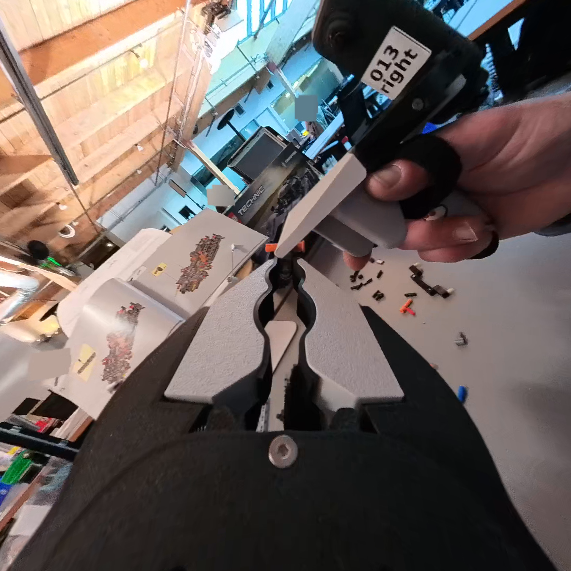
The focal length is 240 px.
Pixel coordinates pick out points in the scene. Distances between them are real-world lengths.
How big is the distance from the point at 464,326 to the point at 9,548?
59.0 centimetres

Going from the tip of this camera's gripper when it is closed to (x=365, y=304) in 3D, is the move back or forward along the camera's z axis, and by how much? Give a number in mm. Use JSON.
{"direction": "forward", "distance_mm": 266}

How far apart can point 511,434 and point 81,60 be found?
451.8cm

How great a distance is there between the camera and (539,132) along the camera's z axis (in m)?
0.121

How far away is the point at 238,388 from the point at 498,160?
17.5cm

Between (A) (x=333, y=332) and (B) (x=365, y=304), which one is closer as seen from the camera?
(A) (x=333, y=332)

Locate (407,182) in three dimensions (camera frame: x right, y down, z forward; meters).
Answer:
(0.063, -0.053, 0.124)

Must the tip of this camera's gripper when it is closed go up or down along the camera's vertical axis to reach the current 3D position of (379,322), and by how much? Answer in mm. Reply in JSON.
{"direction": "down", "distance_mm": 29}

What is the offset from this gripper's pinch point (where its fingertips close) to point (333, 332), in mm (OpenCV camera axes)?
(16, 32, -69)

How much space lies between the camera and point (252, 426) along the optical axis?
39.5cm

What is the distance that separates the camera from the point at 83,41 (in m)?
2.780

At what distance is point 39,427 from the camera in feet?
8.339

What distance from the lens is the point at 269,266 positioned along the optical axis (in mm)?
121

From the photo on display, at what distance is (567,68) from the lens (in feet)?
3.688

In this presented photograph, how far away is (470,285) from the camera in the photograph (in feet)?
0.999

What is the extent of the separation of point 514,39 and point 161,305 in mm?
1927

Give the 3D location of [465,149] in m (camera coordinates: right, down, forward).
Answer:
(0.097, -0.073, 0.129)

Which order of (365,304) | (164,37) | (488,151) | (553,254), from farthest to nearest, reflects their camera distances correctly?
(164,37) → (365,304) → (553,254) → (488,151)

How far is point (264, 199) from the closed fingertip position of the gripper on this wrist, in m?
0.579

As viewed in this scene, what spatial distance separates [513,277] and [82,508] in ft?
1.245

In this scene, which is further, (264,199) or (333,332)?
(264,199)

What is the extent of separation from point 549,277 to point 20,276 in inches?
257.54

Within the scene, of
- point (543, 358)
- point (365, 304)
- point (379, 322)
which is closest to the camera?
point (379, 322)

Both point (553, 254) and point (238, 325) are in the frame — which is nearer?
point (238, 325)

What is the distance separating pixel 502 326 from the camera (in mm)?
249

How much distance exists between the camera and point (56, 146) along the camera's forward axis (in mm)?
3197

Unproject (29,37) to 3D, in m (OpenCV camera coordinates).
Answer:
(-2.610, -2.522, 2.441)
